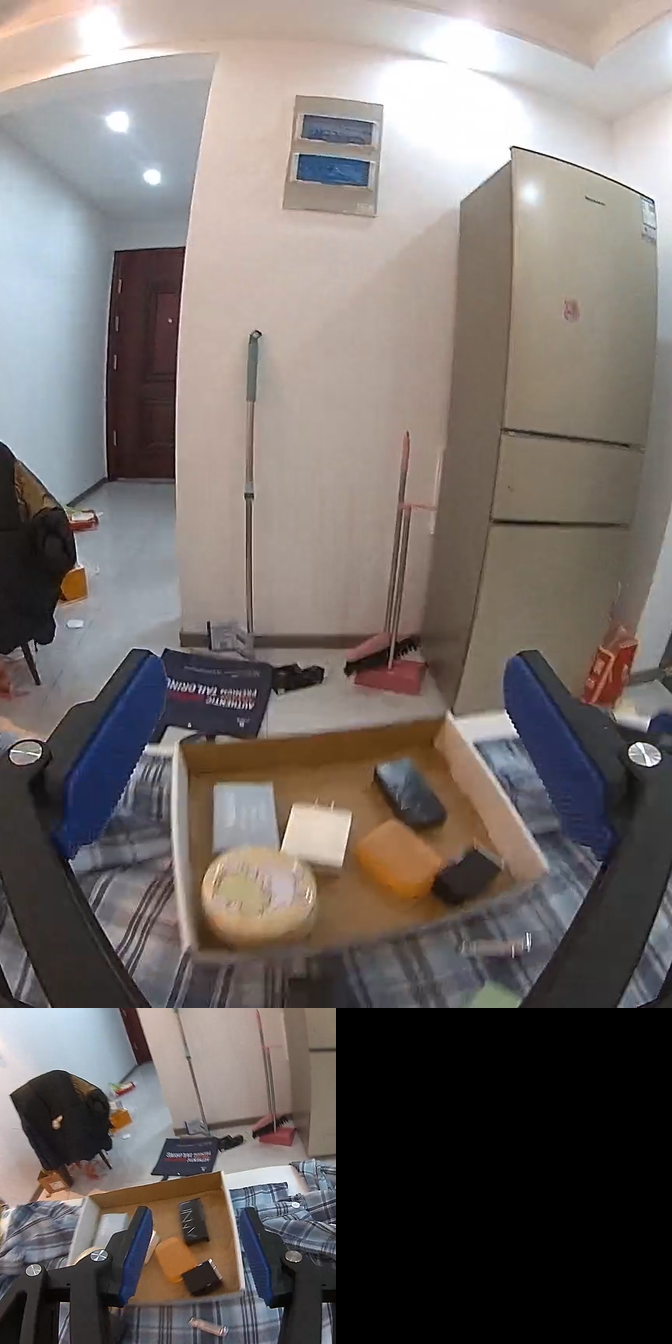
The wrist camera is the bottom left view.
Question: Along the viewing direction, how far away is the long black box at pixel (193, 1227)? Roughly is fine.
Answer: 12 inches

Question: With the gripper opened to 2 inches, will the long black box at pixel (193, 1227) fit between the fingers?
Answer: yep

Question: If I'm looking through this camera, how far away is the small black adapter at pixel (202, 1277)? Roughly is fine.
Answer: 9 inches

